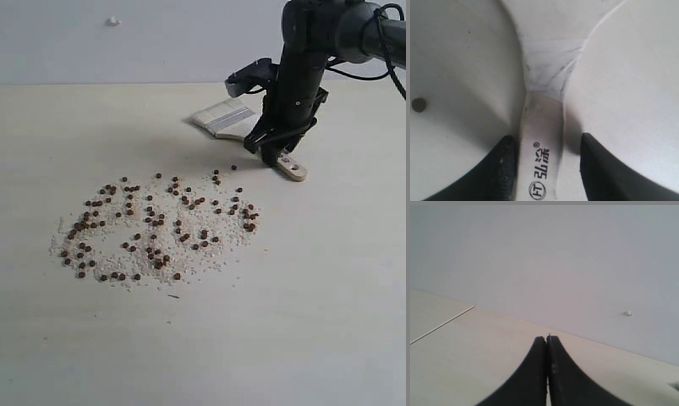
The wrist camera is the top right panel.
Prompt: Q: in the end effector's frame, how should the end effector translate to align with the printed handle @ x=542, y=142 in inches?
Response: left by 0.1 / up by 0.3

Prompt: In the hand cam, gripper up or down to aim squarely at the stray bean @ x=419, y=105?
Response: up

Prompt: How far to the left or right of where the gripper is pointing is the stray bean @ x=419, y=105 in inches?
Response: left by 2.7

